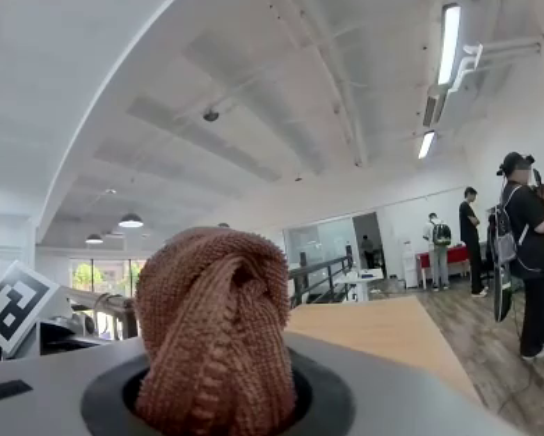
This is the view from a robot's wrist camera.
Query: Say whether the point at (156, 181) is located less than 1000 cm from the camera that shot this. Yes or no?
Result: yes
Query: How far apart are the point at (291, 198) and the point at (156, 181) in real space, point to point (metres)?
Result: 4.391 m
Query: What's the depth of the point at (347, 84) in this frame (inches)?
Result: 121.3 in
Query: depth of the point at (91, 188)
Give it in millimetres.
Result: 4883 mm
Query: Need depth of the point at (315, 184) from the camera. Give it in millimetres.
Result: 7030 mm
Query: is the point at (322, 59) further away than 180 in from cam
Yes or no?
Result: no
